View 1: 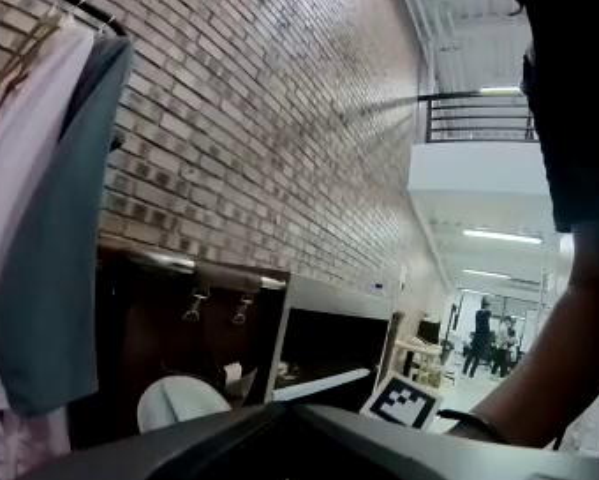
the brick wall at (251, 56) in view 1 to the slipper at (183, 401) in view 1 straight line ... 1273 millimeters.
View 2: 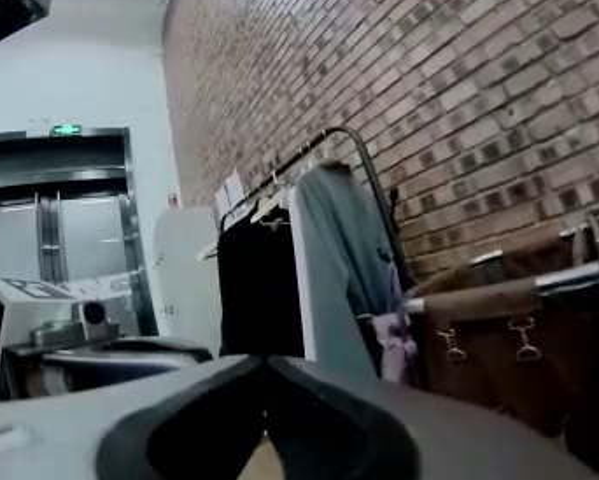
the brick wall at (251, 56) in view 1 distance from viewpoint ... 1059 millimeters.
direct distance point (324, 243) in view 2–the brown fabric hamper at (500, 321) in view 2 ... 349 millimeters.
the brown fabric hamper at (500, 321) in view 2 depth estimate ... 289 millimeters.
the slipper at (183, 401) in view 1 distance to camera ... 274 millimeters.
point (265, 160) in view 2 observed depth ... 1434 millimeters.
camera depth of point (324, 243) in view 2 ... 562 millimeters.
